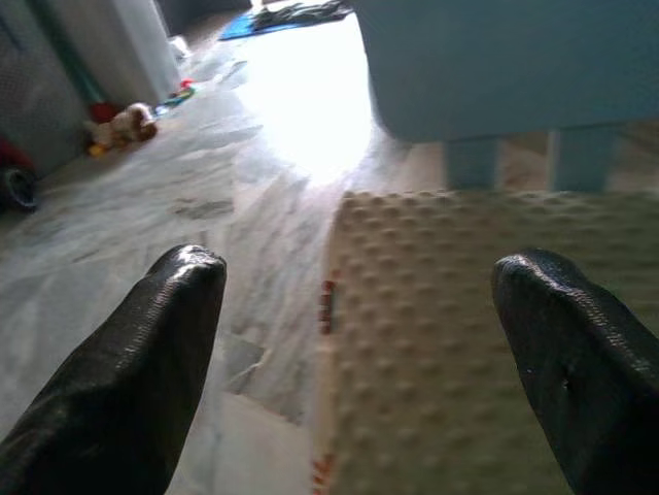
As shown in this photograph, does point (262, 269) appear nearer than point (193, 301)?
No

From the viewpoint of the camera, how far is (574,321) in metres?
0.070

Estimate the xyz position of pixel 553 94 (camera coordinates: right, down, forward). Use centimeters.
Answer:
(16.7, -11.7, 32.4)

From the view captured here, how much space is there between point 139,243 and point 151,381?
1.137 m

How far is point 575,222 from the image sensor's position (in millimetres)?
313

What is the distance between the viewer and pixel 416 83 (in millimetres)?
331

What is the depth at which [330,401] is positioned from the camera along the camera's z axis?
0.274 m

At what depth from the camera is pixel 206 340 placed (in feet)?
0.294

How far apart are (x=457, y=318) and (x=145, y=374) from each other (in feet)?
0.777

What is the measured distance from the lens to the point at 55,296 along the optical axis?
100.9 cm

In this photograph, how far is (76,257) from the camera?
1.103m

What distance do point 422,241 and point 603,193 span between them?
0.510ft

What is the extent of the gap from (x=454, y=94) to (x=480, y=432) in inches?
9.63

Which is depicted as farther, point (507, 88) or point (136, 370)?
point (507, 88)

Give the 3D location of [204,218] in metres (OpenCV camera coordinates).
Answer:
(-0.350, -0.076, 1.115)

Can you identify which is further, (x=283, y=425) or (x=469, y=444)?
(x=283, y=425)

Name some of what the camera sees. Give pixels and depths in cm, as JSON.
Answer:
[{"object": "pillow", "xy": [453, 329], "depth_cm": 26.8}]

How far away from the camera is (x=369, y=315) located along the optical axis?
29.2 cm
